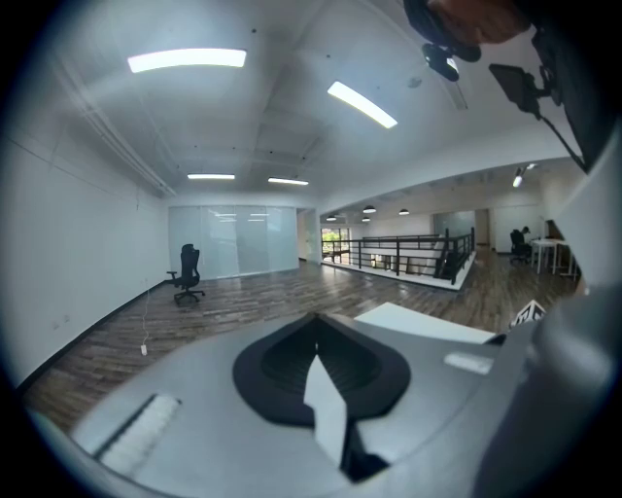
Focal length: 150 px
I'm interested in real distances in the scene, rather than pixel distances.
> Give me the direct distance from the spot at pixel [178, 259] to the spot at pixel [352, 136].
535 cm.
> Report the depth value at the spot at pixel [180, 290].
256 cm.
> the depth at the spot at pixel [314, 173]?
469 cm.
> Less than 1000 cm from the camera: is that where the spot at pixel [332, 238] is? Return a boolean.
True
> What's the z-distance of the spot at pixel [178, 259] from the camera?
315 cm.
